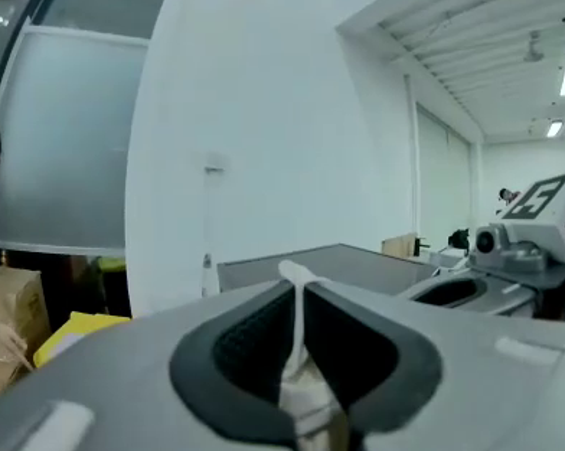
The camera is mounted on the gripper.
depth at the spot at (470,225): 3951 millimeters
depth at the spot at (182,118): 823 millimeters
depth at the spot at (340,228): 1434 millimeters
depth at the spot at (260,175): 1069 millimeters
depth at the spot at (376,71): 1468 millimeters
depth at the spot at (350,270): 714 millimeters
